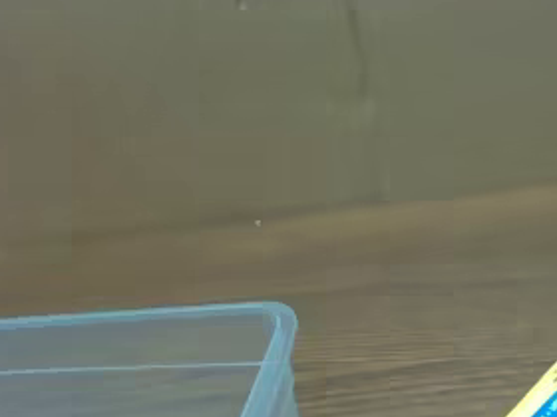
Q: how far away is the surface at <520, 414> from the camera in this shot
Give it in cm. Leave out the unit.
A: 29.6
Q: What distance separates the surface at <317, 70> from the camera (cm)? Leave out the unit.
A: 60.4
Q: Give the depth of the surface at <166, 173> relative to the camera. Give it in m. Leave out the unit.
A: 0.687
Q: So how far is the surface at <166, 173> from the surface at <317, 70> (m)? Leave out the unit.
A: 0.197
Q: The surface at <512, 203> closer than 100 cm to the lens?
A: yes
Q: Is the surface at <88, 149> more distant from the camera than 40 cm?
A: yes
